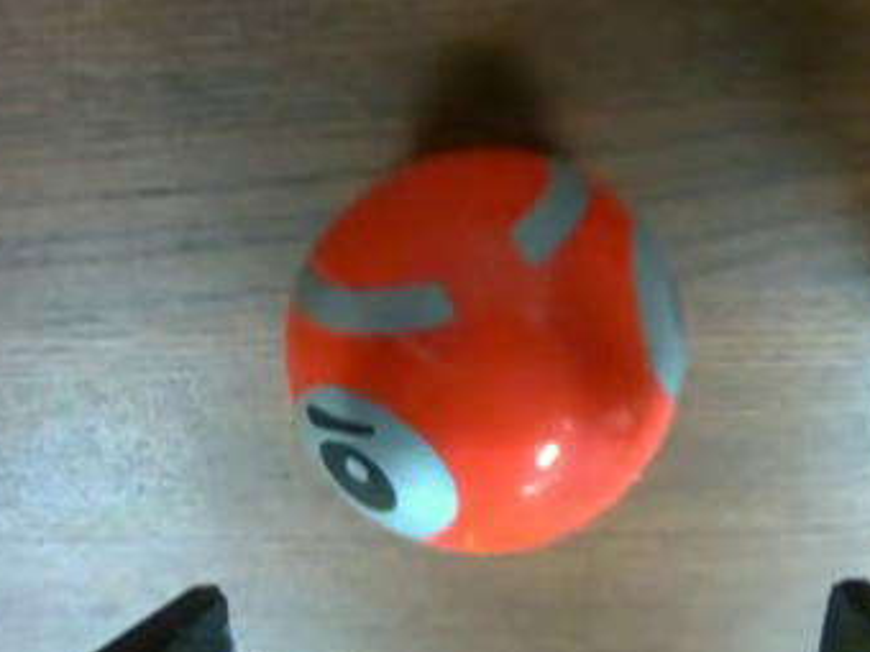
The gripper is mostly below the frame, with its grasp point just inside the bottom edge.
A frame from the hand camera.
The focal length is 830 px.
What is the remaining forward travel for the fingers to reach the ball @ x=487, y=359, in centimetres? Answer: 2.0 centimetres.
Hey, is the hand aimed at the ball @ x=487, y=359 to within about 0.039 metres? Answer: Yes.
